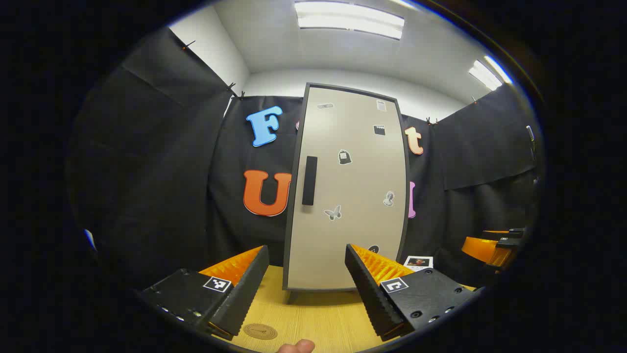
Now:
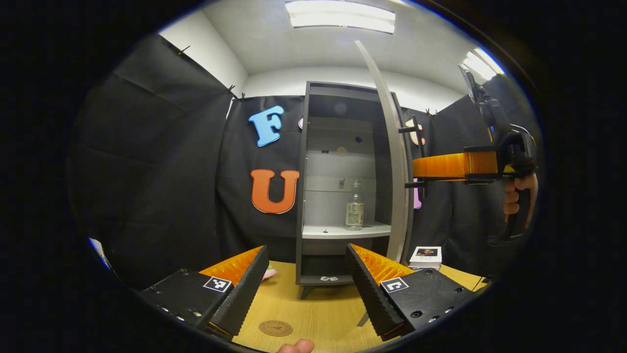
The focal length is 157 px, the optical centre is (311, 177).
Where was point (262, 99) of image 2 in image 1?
[262, 98]
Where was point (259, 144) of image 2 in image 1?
[255, 144]
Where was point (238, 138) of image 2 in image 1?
[234, 137]
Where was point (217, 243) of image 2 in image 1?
[206, 244]
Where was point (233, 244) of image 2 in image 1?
[223, 245]
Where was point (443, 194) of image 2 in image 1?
[438, 205]
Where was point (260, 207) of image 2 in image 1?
[251, 208]
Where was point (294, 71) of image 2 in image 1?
[296, 73]
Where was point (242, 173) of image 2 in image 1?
[235, 173]
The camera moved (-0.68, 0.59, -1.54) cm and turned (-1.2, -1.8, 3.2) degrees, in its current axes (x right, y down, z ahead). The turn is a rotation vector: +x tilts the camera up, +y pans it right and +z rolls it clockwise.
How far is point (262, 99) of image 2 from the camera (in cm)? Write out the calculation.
Same point in image 1: (262, 98)
Lens distortion: too large to triangulate
Estimated depth: about 103.1 cm
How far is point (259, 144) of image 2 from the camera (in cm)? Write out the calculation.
Same point in image 1: (255, 144)
Lens distortion: too large to triangulate
Estimated depth: about 96.3 cm
